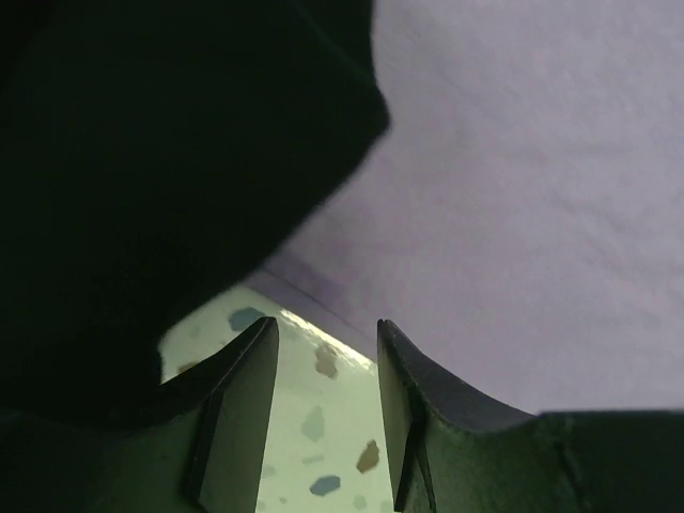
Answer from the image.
How far is point 87,95 away from point 546,291? Give it in millimetres. Roughly is fine. Around 210 mm, point to point.
Relative to the camera, is point 546,291 nearer than point 144,120? no
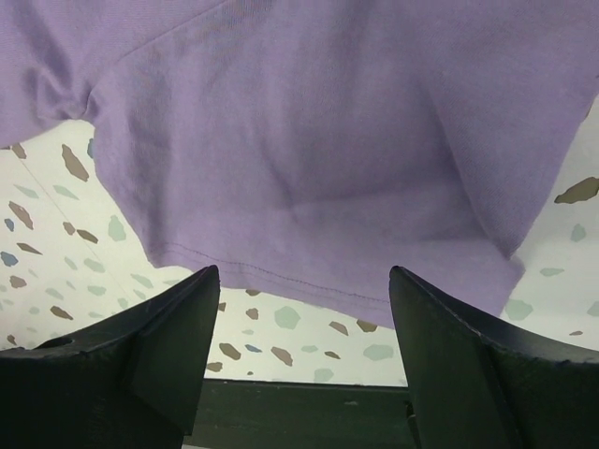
How far is point 390,234 away from point 538,207? Give it in millimetres. Roughly is fine. Around 58 mm, point to point.
Relative to the camera, is point 304,213 nearer than point 538,207? no
